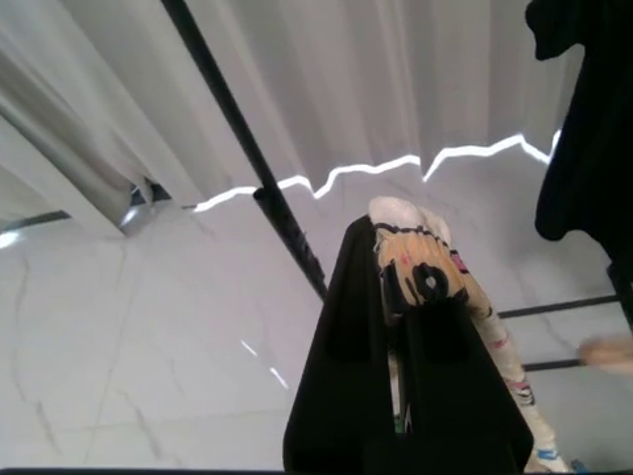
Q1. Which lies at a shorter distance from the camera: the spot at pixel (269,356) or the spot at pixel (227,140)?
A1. the spot at pixel (269,356)

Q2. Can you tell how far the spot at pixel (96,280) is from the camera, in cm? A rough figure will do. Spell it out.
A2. one hundred seventy centimetres

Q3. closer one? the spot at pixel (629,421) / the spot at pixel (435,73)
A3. the spot at pixel (629,421)

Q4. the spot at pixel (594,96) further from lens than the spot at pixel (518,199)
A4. no

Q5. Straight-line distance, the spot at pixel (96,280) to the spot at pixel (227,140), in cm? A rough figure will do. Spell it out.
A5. seventy-five centimetres

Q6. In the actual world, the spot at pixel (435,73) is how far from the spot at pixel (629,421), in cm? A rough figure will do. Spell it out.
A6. one hundred eight centimetres

